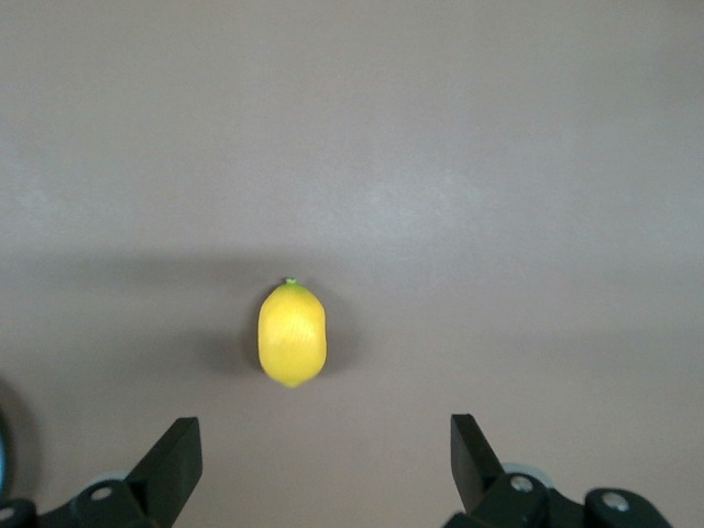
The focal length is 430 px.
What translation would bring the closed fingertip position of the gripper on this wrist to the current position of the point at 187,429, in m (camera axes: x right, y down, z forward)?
(-0.043, -0.007, -0.027)

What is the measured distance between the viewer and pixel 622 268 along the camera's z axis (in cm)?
42.5

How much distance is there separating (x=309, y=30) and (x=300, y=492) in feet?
1.433

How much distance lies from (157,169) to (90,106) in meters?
0.079

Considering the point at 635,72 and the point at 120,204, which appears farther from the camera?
the point at 635,72

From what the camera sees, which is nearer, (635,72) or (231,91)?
(231,91)

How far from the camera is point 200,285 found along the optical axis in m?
0.392

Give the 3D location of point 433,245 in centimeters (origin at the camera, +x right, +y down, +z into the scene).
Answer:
(7.6, -1.9, 40.7)

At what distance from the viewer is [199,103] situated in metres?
0.379

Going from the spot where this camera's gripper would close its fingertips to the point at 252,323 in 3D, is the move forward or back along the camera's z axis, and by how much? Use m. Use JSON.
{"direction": "forward", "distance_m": 0.234}

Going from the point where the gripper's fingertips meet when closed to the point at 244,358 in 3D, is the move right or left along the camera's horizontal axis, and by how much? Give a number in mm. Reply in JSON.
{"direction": "left", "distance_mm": 93}

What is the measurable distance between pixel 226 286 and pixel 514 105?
32.1 centimetres

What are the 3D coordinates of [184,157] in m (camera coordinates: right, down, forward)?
(-0.153, -0.097, 0.382)

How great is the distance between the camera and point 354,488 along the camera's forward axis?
41.9 centimetres

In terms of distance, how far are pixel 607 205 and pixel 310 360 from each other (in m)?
0.325

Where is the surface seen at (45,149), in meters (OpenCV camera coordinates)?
(-0.272, -0.103, 0.371)

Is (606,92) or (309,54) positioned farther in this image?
(606,92)

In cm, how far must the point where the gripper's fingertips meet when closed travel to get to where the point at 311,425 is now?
26.6

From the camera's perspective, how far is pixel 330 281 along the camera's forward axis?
40.1cm

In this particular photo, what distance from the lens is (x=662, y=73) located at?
1.353 feet

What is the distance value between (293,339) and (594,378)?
1.022 feet

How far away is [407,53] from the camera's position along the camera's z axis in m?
0.391

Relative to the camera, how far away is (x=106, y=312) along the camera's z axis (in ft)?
1.267

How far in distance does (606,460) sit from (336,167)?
0.408 metres

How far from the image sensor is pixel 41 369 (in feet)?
1.263
